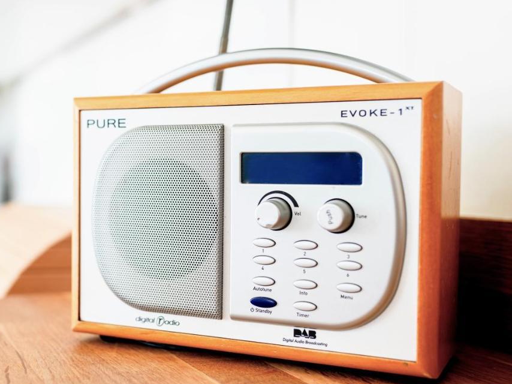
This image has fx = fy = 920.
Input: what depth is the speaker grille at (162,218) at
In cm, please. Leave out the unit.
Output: 56.6
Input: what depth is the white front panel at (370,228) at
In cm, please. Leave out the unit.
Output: 50.1
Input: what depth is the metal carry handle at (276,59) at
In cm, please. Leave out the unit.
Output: 56.7
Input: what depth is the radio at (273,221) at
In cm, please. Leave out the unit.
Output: 52.0
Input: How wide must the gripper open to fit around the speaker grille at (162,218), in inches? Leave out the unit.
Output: 3.1
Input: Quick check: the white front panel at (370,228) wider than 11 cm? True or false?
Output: True
